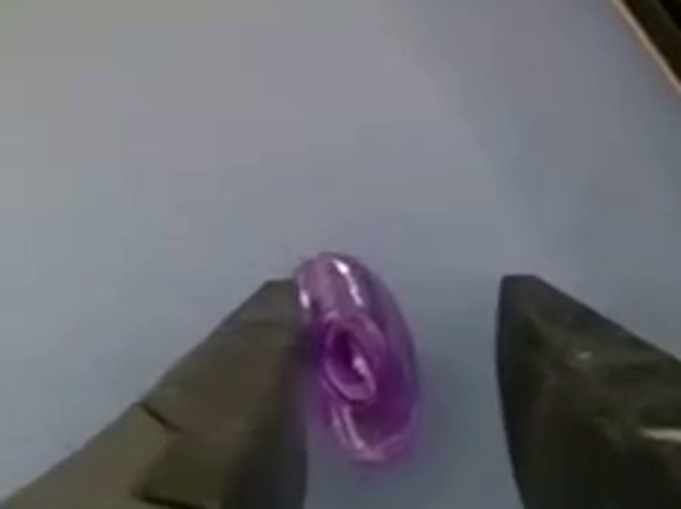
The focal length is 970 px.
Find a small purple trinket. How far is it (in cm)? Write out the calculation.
Position in the image: (350, 312)
Endpoints: (343, 255), (380, 462)
Apparent size = sqrt((380 - 343)^2 + (462 - 255)^2) = 210 px
Real size ≈ 2.5 cm
Distance = focal length * real size / apparent size = 970 * 2.5 / 210 = 11.5 cm
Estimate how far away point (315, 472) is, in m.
0.114
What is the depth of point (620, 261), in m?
0.120
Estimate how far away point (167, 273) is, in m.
0.119
